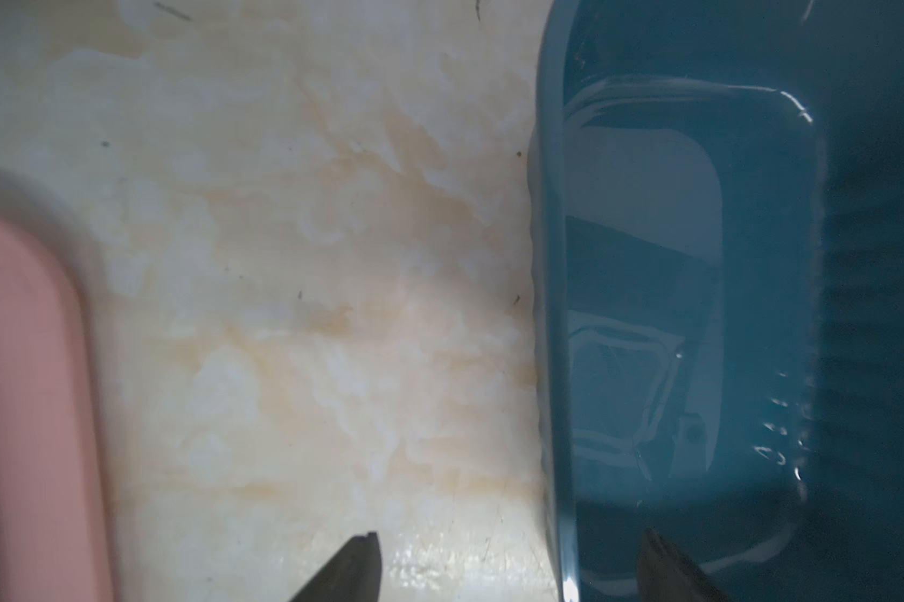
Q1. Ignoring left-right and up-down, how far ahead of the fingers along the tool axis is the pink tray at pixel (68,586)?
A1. 0.7 inches

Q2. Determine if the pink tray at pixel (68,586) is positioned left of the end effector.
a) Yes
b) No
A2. a

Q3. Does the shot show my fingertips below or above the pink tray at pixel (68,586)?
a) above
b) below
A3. a

